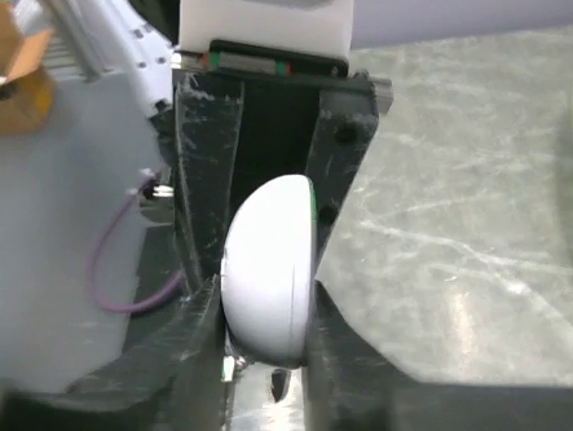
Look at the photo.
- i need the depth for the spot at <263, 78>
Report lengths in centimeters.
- 16.8cm
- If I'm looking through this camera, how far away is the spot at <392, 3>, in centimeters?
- 71.7cm
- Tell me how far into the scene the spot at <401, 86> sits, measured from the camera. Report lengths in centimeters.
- 66.9cm
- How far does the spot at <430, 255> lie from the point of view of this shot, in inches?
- 20.0in
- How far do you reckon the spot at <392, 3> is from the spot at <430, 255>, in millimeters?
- 396mm
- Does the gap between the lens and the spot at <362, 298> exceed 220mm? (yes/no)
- yes
